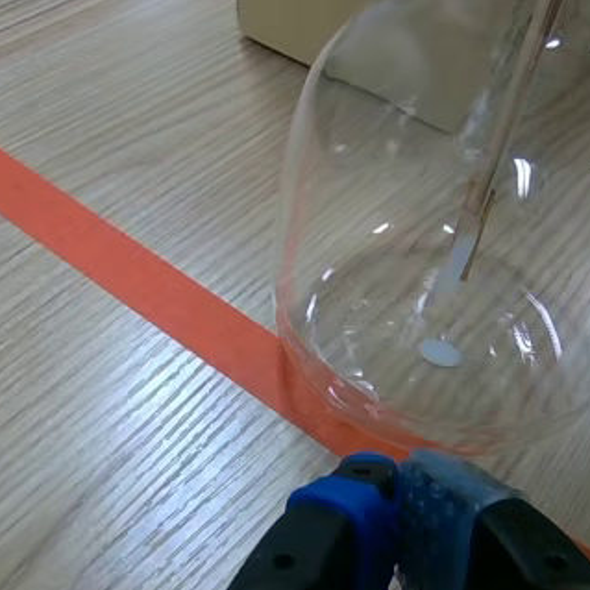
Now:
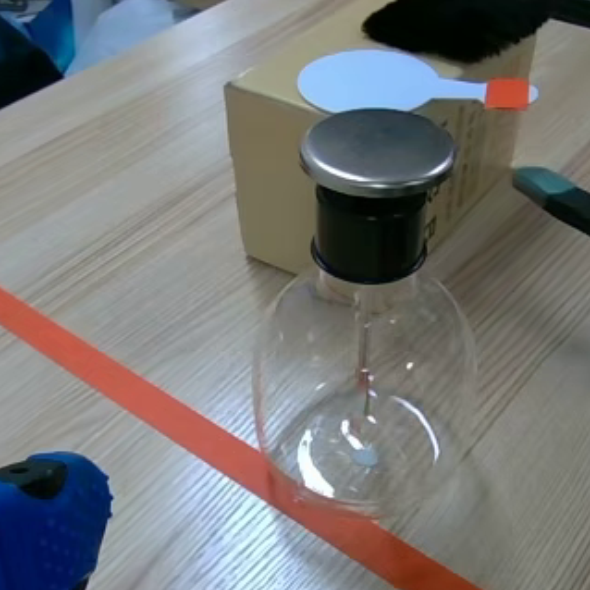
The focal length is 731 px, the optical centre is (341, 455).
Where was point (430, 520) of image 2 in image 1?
[551, 464]
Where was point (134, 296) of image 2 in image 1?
[62, 75]
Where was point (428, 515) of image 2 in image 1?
[547, 455]
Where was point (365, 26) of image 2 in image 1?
out of view
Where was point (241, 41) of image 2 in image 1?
out of view
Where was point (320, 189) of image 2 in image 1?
out of view
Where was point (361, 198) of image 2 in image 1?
out of view
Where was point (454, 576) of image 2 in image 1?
out of view
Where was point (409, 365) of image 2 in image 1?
out of view
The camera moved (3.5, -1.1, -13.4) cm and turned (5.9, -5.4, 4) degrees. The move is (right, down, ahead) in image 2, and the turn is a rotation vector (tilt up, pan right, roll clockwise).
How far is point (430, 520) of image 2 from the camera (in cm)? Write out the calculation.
Match in image 1: (551, 464)
Lens distortion: small
Corrected for the turn = (551, 464) rotated by (-5.9, 5.4, -4) degrees = (632, 523)
Parallax in x = 632 − 430 = 202 px
Pixels from centre = 632 − 341 = 291 px
Depth = (focal length × move right − pixels from centre × move ahead) / parallax = (731 × 3.5 − 291 × (-13.4)) / 202 = (2558.5 − (-3899.4)) / 202 = 6457.9 / 202 = 32.0 cm
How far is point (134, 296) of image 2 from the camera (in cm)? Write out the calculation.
Match in image 1: (62, 75)
Lens distortion: too large to triangulate
Estimated depth ≈ 41.1 cm
